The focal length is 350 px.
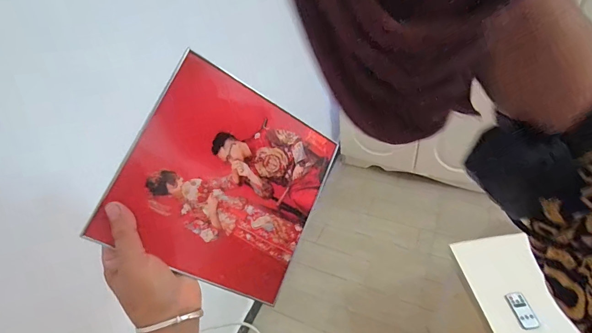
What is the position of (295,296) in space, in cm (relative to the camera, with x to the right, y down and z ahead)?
(-0.1, 59.9, 163.8)

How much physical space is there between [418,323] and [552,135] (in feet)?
4.710

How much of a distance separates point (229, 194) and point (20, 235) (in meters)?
0.577

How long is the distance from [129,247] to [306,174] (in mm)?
198

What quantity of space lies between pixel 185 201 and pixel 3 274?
55.7 centimetres

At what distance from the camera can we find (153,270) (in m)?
0.310

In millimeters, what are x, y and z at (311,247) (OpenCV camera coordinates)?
(75, 397, 1733)

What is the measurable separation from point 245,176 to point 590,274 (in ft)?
0.973

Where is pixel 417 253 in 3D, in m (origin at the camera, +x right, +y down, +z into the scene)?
(0.554, 0.396, 1.611)

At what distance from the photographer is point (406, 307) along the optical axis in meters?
1.493

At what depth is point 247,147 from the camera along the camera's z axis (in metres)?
0.380

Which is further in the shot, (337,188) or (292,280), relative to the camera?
(337,188)

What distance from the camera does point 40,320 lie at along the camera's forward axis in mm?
701

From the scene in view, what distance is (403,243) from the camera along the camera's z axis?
1.702 meters

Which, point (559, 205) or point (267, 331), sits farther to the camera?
point (267, 331)

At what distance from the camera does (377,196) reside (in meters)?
1.857

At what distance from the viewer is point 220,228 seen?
36.3 centimetres

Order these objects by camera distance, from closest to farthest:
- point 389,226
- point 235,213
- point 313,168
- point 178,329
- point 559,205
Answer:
point 559,205, point 178,329, point 235,213, point 313,168, point 389,226

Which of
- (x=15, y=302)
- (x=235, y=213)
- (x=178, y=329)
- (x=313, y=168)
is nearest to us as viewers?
(x=178, y=329)

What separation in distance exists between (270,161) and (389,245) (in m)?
1.452

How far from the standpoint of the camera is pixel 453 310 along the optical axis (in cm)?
137.6

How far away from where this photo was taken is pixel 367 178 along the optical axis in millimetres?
1907

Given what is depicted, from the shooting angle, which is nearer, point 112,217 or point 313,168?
point 112,217
